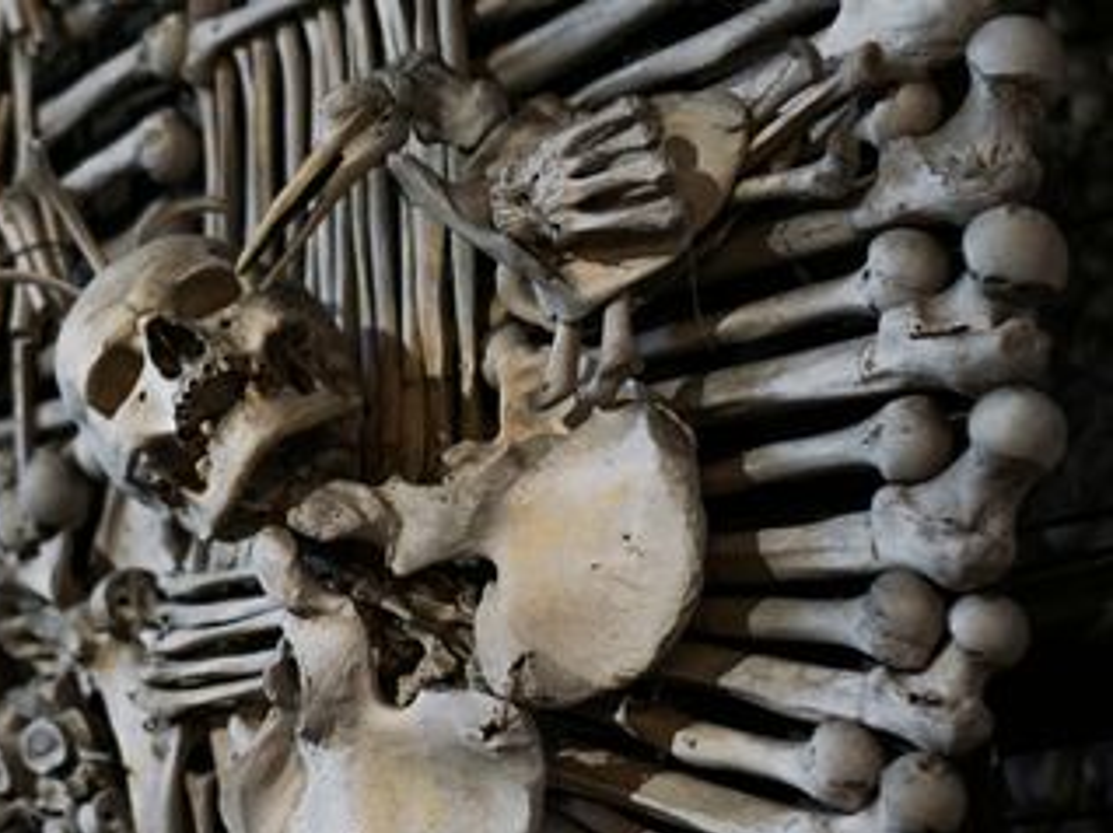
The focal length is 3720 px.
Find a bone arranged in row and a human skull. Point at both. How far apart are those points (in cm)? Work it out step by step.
Bone arranged in row: pixel (904, 330), depth ~ 166.9 cm
Human skull: pixel (197, 379), depth ~ 182.0 cm
Difference in the image plane ~ 31.7 cm
Depth difference = 182.0 - 166.9 = 15.1 cm
Total distance = sqrt(difference in the image plane**2 + depth difference**2) = sqrt(31.7**2 + 15.1**2) = 35.1 cm
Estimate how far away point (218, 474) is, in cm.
182.7
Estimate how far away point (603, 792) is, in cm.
174.2
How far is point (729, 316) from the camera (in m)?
1.755
